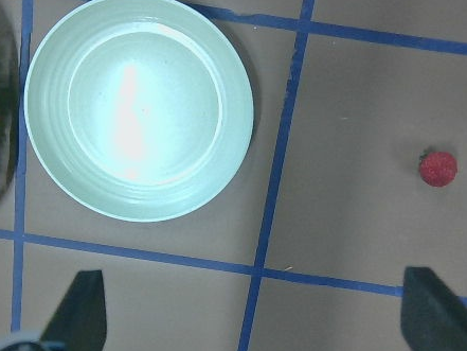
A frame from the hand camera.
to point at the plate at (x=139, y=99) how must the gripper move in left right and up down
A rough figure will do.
9 cm to the left, 3 cm up
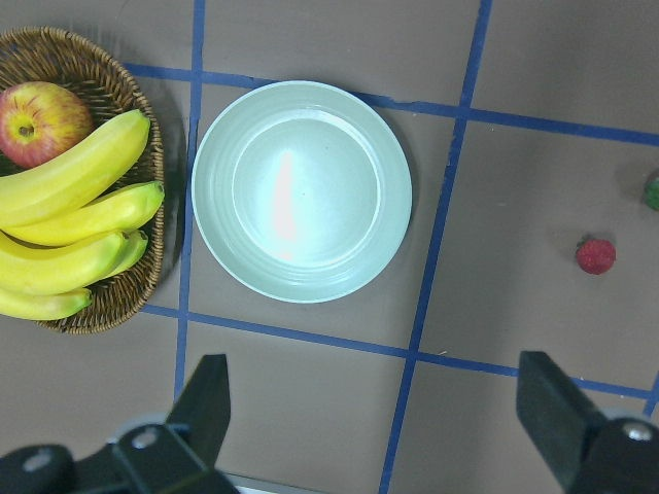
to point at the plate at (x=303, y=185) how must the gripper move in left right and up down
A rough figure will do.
5 cm to the left, 3 cm up
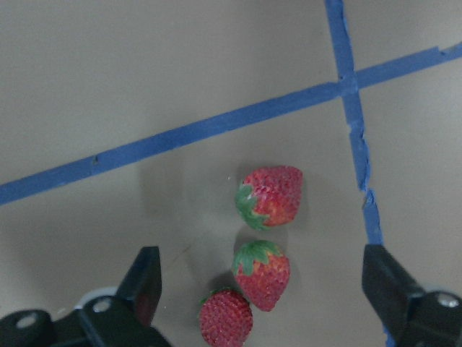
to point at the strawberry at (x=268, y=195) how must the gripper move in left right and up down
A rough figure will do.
0 cm to the right, 3 cm up
